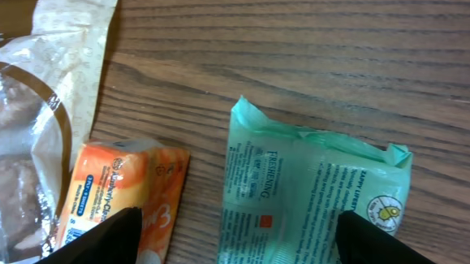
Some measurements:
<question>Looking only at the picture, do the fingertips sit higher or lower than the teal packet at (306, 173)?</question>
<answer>The fingertips are lower in the picture.</answer>
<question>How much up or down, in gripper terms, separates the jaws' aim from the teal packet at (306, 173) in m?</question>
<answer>On the wrist cam picture, the teal packet at (306, 173) is away from where the fingers aim, vertically, by 0.01 meters up.</answer>
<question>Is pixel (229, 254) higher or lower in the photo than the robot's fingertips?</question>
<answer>In the photo, pixel (229, 254) appears lower than the robot's fingertips.</answer>
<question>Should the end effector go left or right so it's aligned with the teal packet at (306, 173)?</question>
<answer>Measured against the claw, the teal packet at (306, 173) lies right.</answer>
